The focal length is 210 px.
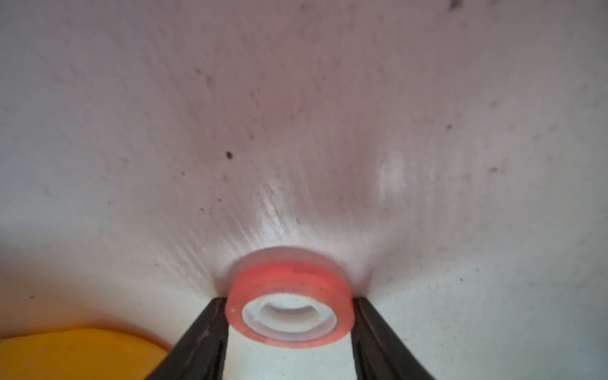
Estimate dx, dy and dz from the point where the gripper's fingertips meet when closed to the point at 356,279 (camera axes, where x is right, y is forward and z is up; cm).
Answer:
(2.4, -1.0, 1.7)

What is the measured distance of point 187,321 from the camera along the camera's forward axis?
114 millimetres

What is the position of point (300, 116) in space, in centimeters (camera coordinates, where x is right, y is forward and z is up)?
(0.1, 5.1, 1.7)

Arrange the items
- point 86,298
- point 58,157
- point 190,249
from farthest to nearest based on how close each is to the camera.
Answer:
point 86,298 → point 190,249 → point 58,157

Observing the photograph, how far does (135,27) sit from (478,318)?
0.153 metres

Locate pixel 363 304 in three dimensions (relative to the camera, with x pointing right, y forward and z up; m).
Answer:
(0.027, 0.085, -0.042)

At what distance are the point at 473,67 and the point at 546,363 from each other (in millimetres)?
170

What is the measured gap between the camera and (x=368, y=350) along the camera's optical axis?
6.8 centimetres

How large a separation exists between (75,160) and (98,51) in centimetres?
3.3

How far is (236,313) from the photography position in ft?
0.284

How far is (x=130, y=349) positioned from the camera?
0.377 ft

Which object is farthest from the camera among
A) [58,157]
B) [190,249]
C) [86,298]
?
[86,298]

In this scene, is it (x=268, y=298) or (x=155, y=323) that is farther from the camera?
(x=155, y=323)

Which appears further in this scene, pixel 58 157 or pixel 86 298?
pixel 86 298

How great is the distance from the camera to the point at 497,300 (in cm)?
8.8

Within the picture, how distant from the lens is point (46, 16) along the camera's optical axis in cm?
4.3

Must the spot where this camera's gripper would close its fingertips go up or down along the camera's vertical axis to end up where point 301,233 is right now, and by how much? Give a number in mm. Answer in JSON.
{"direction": "up", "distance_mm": 37}

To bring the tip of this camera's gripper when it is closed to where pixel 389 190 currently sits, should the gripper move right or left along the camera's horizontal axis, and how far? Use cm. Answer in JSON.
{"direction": "right", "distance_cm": 2.7}

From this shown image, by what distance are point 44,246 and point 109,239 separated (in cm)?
3.0

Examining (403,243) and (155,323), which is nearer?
(403,243)

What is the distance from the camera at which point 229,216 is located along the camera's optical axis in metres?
0.070

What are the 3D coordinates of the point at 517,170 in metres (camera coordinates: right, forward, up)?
(0.058, 0.056, 0.005)

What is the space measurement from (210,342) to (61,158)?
0.074m

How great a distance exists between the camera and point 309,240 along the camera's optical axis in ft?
0.245

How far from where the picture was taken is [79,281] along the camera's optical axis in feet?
0.320

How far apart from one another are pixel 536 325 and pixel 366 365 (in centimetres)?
9.2

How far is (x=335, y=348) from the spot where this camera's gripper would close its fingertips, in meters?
0.048
